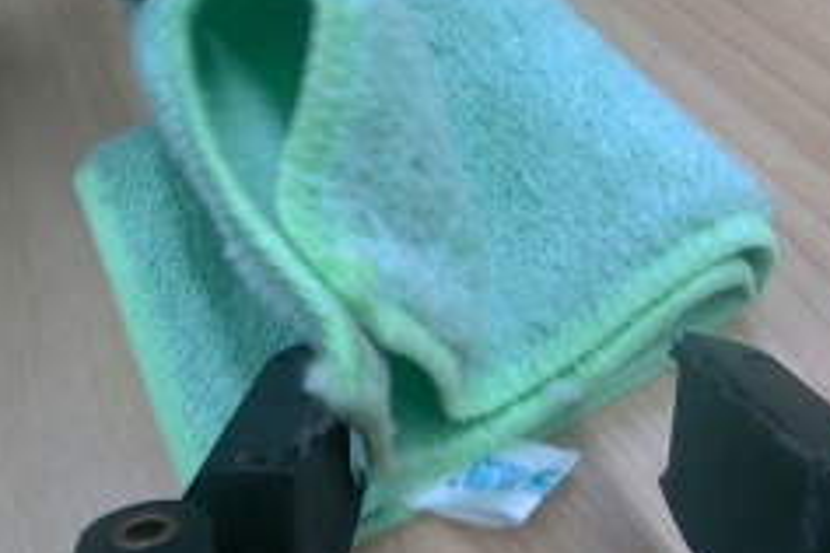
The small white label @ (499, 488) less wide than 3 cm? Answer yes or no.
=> yes
